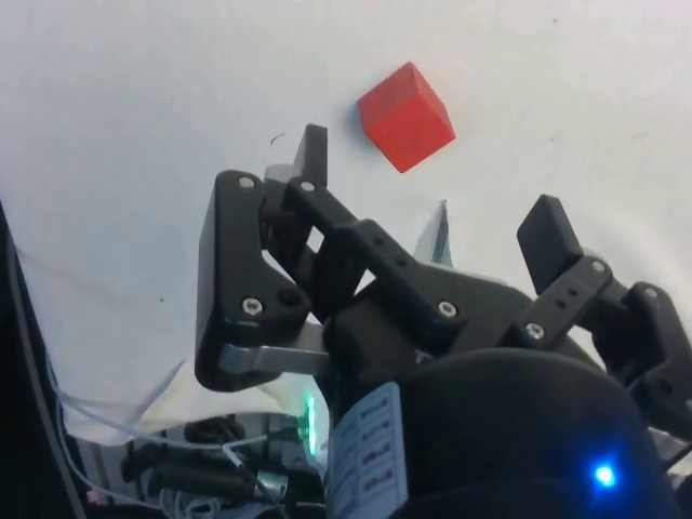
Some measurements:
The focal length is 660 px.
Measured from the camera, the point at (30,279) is 62 centimeters away.
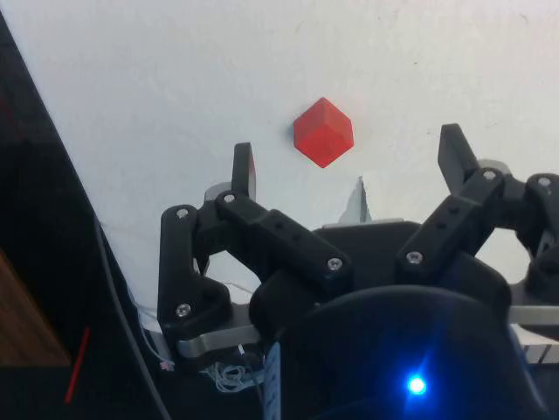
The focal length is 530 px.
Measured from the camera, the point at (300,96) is 61 centimeters away.
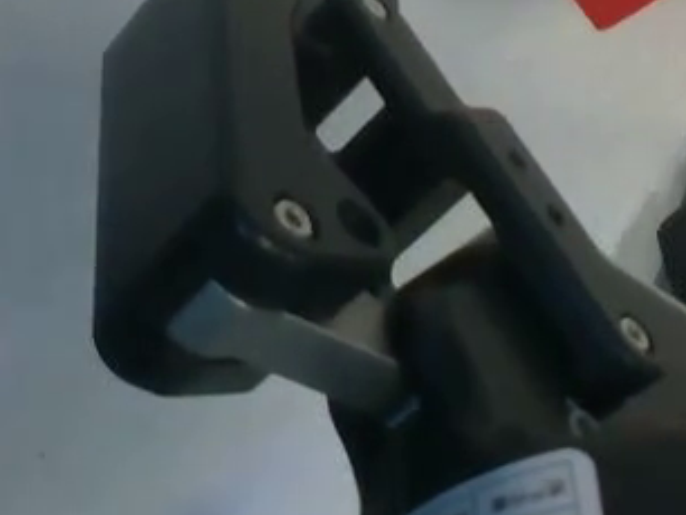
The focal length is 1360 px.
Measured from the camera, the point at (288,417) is 46 centimeters away.
